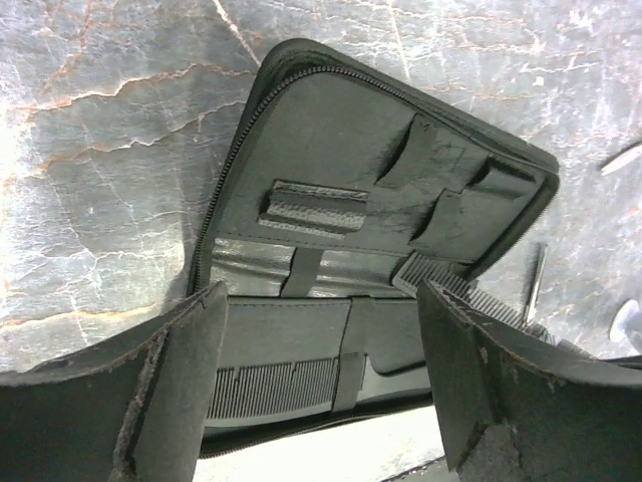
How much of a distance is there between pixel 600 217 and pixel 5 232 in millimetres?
492

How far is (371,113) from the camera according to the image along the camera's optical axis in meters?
0.167

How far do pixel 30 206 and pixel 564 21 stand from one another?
1.132ft

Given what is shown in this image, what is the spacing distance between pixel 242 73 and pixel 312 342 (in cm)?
15.0

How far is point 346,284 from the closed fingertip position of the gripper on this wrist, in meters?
0.089

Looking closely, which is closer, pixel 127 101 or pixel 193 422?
pixel 193 422

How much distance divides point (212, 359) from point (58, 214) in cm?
8.8

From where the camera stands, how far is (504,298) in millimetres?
358

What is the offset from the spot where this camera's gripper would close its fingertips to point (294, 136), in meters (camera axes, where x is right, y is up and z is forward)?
(-0.012, 0.062, 0.012)

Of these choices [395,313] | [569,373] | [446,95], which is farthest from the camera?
[395,313]

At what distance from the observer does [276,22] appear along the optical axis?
0.174m

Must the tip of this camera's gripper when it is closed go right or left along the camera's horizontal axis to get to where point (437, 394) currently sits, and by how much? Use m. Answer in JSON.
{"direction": "right", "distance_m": 0.037}

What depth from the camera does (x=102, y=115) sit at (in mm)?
151

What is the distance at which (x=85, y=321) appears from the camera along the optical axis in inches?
6.76

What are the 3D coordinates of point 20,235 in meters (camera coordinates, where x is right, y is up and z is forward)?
(-0.117, 0.003, 0.149)

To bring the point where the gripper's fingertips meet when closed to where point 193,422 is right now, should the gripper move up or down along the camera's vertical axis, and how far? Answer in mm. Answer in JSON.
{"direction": "down", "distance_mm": 32}

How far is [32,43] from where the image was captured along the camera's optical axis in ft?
0.438

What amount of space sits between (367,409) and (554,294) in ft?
0.852

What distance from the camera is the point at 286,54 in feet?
0.465

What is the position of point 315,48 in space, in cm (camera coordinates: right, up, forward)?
(-0.4, 7.2, 14.5)

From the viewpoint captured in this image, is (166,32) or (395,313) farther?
(395,313)

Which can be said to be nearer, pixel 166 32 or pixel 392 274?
pixel 166 32

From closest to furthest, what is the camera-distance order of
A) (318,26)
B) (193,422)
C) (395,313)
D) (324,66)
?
(193,422), (324,66), (318,26), (395,313)

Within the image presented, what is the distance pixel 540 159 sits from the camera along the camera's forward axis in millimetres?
231

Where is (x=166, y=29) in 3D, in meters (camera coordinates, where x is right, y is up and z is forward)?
(-0.063, 0.084, 0.153)

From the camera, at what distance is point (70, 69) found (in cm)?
14.1

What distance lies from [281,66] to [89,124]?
0.077m
